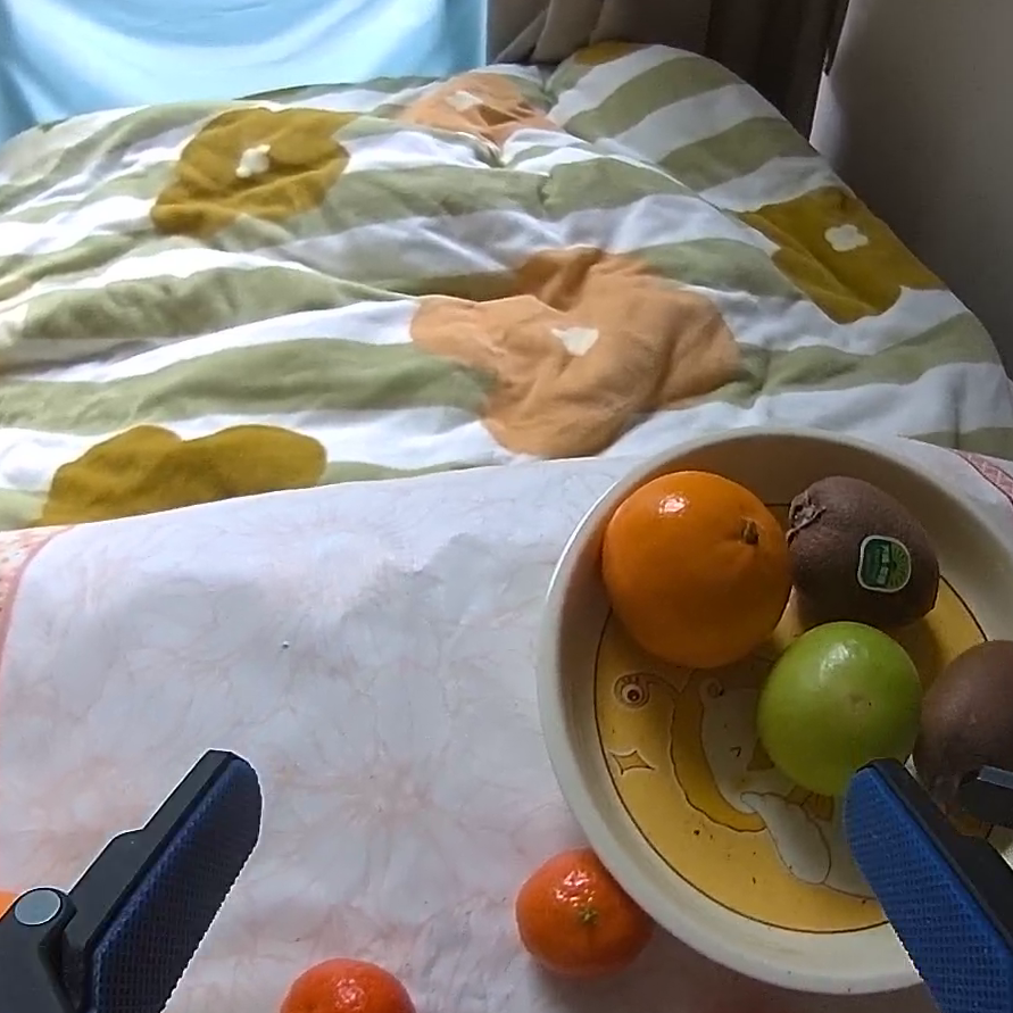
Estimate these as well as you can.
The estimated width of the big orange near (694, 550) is 6cm.
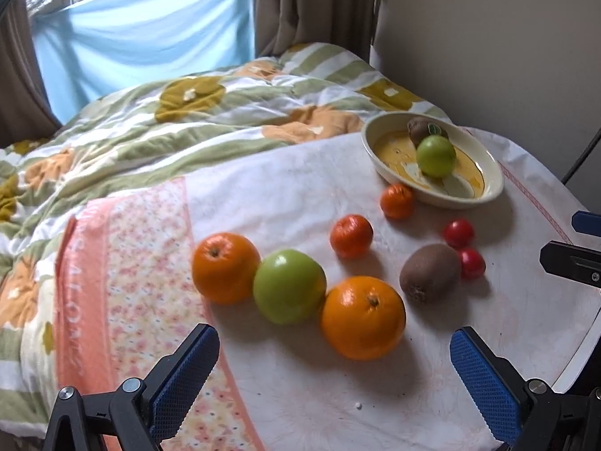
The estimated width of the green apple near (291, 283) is 5cm.
